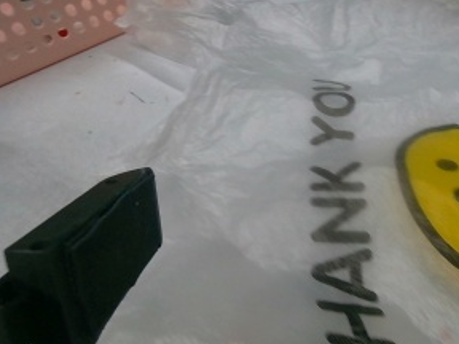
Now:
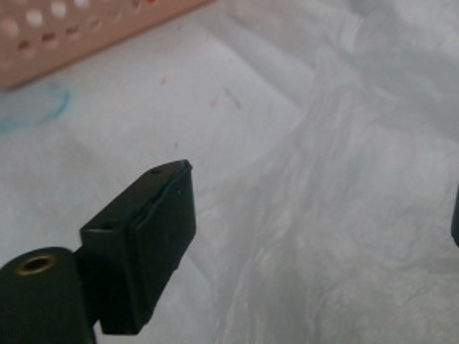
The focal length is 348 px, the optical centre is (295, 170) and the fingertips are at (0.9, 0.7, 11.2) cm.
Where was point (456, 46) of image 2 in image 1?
[302, 40]
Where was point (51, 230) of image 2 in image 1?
out of view
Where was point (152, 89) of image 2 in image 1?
[67, 99]
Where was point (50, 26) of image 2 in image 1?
out of view
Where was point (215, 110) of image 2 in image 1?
[122, 106]
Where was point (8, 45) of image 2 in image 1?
out of view
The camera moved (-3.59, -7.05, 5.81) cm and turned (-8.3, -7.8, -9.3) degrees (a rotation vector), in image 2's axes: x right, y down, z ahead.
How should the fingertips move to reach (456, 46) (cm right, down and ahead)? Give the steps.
In image 1: (302, 40)
Lens distortion: small
With the camera's turn undone = (302, 40) rotated by (8.3, 7.8, 9.3) degrees = (379, -17)
Shift in x = 379 − 456 = -77 px
Pixels from centre = 379 − 295 = 84 px
Depth = (focal length × move right − pixels from centre × move ahead) ÷ shift = (348 × (-3.59) − 84 × 5.81) ÷ (-77) = (-1249.32 − 488.04) ÷ (-77) = -1737.36 ÷ (-77) = 22.6 cm
Right of the camera = (x − centre x) × depth ÷ focal length = (456 − 295) × 22.6 ÷ 348 = 10.5 cm
Down from the camera = (y − centre y) × depth ÷ focal length = (46 − 170) × 22.6 ÷ 348 = -8.1 cm
Offset = (right, down, depth) − fingertips = (10.5, -8.1, 22.6) − (0.9, 0.7, 11.2) = (9.6, -8.8, 11.4) cm
Is that point where the fingertips would close? no
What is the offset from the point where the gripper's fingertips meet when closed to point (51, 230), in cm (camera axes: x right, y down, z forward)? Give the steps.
In image 1: out of view, so can't triangulate
Depth ≈ 16.9 cm
Right of the camera ≈ -12.0 cm
Down from the camera ≈ 3.0 cm
Offset = (right, down, depth) − fingertips = (-12.0, 3.0, 16.9) − (0.9, 0.7, 11.2) = (-12.9, 2.3, 5.7) cm
Is that point where the fingertips would close? no
